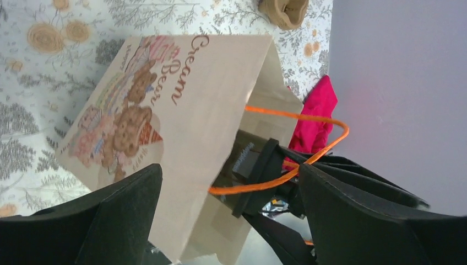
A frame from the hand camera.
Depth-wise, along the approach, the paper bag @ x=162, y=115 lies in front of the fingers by 8.7 cm.
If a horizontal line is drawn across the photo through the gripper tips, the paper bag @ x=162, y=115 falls above it.
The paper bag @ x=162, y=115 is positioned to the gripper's left.
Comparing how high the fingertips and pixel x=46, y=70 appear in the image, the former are lower.
